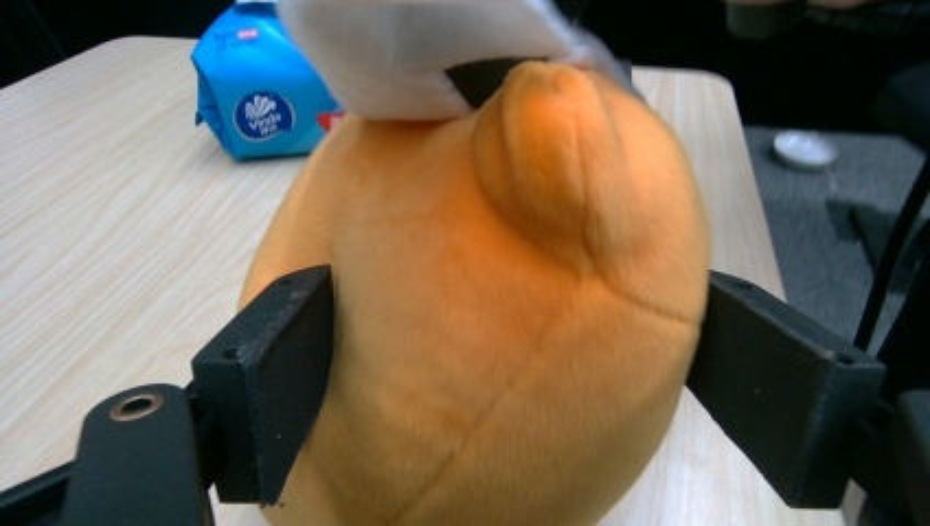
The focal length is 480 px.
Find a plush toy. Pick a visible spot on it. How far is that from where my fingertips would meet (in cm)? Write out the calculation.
Where the fingertips would meet: pixel (505, 294), depth ≈ 11.4 cm
Plush toy: pixel (498, 218), depth ≈ 7.4 cm
Forward = object depth - fingertip depth = 7.4 - 11.4 = -4.0 cm
Right of the fingertips ≈ -0.4 cm
Down from the fingertips ≈ -1.4 cm
Total distance = √(forward² + right² + down²) = √((-4.0)² + (-0.4)² + (-1.4)²) = 4.3 cm
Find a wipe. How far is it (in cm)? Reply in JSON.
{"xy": [266, 104], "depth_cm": 27.7}
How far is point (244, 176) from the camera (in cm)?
29.5
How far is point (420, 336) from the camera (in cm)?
7.5
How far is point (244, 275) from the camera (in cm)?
23.3
